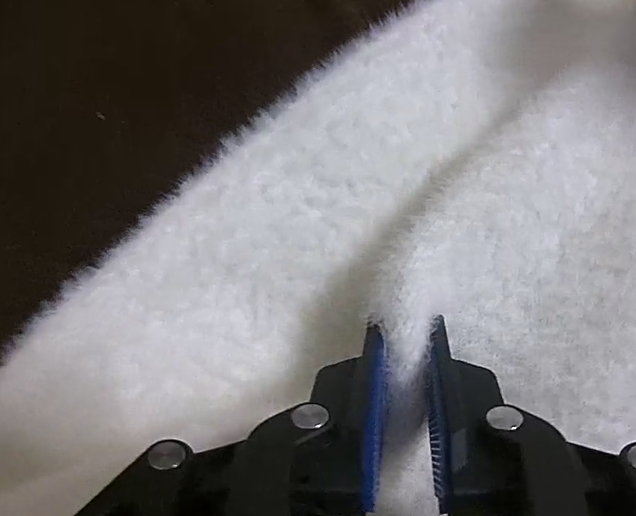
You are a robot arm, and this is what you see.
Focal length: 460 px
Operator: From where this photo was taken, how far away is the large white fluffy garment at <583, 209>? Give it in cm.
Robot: 12.7 centimetres
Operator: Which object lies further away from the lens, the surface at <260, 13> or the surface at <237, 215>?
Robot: the surface at <260, 13>
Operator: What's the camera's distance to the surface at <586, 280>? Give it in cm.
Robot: 12.2 centimetres
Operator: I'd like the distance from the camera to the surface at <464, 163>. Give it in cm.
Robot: 13.9 centimetres
